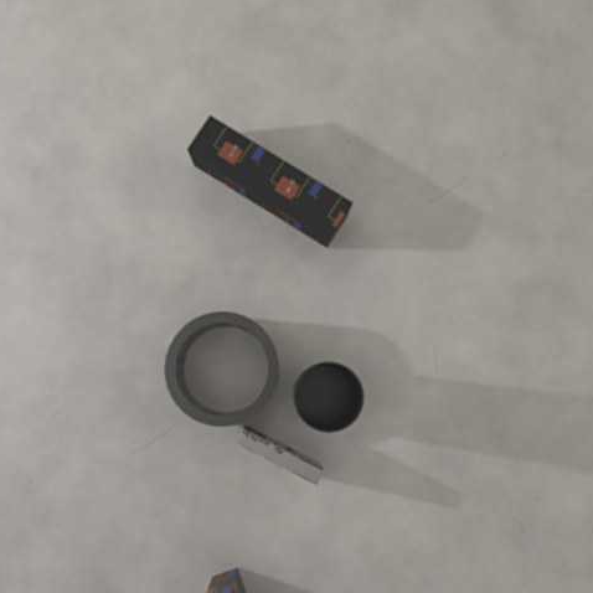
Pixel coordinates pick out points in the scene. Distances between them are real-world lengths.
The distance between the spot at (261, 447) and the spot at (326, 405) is 8cm.
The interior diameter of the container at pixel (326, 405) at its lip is 5cm.
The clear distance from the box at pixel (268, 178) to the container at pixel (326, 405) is 10cm.
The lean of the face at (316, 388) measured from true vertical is 90 deg.
